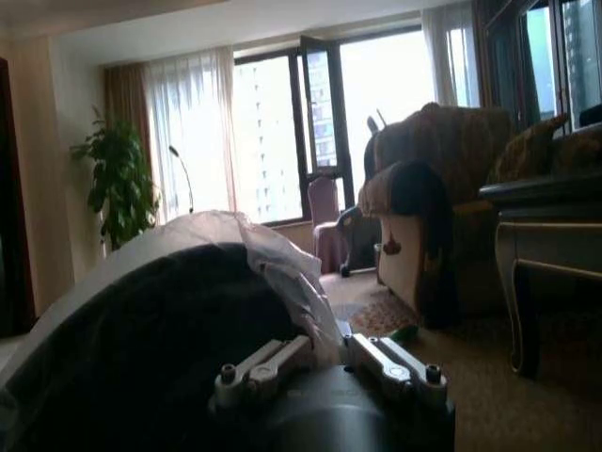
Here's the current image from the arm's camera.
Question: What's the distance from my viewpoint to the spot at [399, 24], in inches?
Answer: Relative to the camera, the spot at [399, 24] sits at a depth of 160.7 inches.

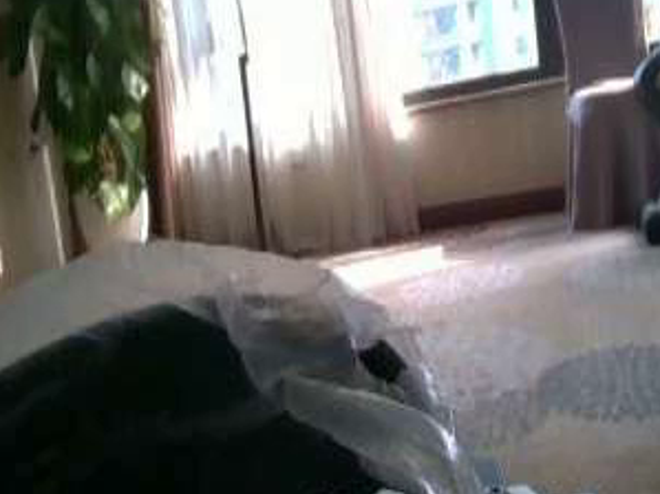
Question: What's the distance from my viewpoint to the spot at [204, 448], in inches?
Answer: Relative to the camera, the spot at [204, 448] sits at a depth of 9.2 inches.

